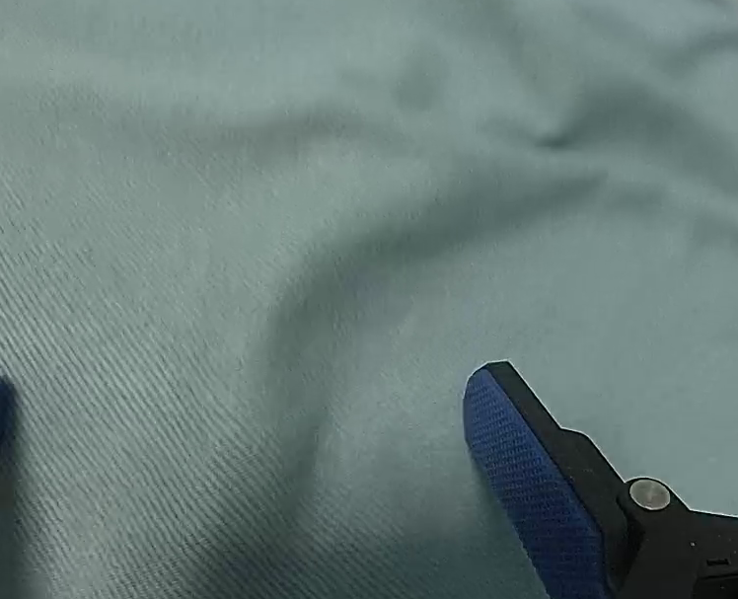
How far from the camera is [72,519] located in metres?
0.104

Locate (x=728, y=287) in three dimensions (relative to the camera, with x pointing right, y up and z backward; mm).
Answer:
(115, -1, -170)

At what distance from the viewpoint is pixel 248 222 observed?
0.131 meters

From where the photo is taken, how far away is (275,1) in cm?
15.1

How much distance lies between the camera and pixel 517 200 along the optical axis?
0.153m

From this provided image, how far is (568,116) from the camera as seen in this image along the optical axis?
16.7 centimetres

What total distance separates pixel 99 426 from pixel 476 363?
82mm

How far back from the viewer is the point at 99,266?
119 mm

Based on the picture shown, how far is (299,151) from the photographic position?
13.9cm

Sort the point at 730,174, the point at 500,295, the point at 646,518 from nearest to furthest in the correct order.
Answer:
the point at 646,518 → the point at 500,295 → the point at 730,174

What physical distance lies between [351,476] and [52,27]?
0.131 m

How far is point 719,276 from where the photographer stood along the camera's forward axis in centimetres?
16.9

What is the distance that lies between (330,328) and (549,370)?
0.054 meters

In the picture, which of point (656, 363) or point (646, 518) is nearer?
point (646, 518)

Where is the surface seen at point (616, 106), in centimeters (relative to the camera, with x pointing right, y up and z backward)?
(8.0, 5.6, -17.5)

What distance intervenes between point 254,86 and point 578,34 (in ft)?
0.367

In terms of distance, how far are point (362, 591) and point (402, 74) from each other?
0.125 m

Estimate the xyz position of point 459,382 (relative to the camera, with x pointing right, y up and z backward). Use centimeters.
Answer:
(2.0, -1.9, -13.5)

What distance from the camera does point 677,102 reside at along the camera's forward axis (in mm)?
185

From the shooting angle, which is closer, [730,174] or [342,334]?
[342,334]

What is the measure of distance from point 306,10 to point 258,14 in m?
0.014

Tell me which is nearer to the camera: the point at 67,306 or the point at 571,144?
the point at 67,306

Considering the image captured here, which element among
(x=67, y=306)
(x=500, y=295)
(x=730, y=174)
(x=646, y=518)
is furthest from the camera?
(x=730, y=174)
